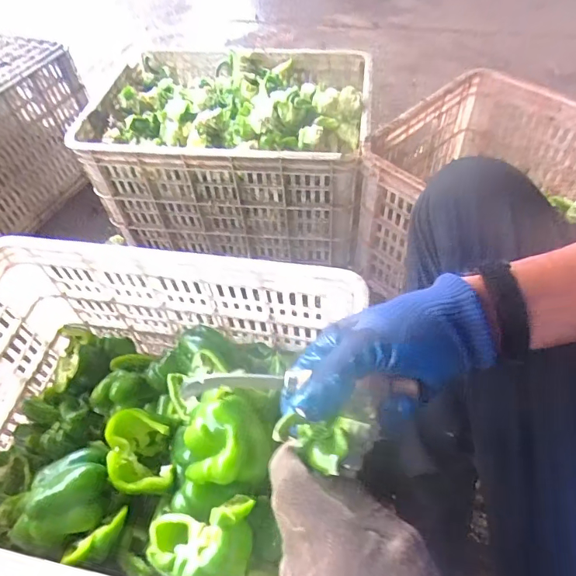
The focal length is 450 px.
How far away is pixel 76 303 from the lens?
0.690 m

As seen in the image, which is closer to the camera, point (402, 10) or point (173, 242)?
point (173, 242)

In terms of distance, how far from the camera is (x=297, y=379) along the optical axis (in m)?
0.329

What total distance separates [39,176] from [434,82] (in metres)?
0.986

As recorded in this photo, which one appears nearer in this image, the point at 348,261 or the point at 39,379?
the point at 39,379

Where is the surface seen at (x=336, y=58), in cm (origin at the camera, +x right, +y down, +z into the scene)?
(8.7, -41.1, 79.7)

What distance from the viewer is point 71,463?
0.540 meters

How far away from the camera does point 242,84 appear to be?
81.7 centimetres

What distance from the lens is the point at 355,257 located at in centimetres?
82.8

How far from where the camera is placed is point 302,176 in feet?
2.297

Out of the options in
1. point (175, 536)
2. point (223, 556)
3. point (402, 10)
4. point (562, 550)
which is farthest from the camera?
point (402, 10)

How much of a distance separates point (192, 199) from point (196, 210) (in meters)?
0.025

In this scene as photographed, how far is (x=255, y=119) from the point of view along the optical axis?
703 mm

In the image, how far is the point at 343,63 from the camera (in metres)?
0.804

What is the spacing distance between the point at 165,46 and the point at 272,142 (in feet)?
3.192

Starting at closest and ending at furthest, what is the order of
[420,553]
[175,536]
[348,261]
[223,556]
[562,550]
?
[420,553] < [562,550] < [223,556] < [175,536] < [348,261]

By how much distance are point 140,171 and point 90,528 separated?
534 mm

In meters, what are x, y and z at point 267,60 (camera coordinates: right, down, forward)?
(-0.039, -0.429, 0.837)

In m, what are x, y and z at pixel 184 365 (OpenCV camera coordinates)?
(-0.144, 0.108, 0.620)

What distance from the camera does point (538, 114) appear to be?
776 mm

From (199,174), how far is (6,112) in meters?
0.500

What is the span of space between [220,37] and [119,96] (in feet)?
1.952

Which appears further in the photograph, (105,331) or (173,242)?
(173,242)
